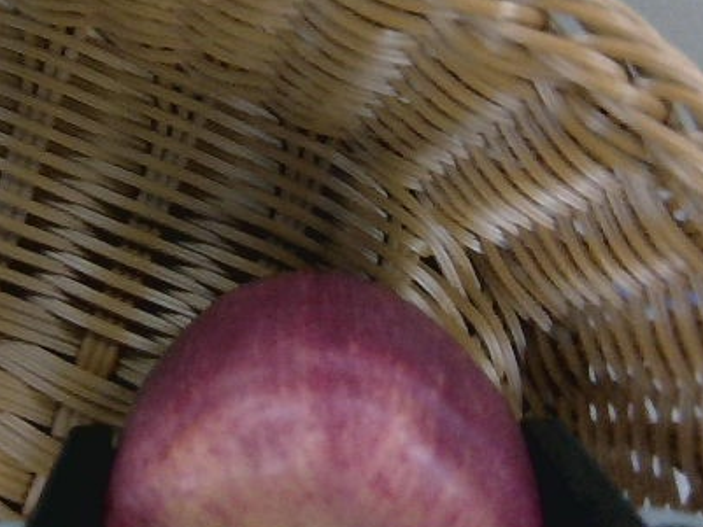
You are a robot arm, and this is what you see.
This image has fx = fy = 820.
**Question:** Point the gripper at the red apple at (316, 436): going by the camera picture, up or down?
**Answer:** Go up.

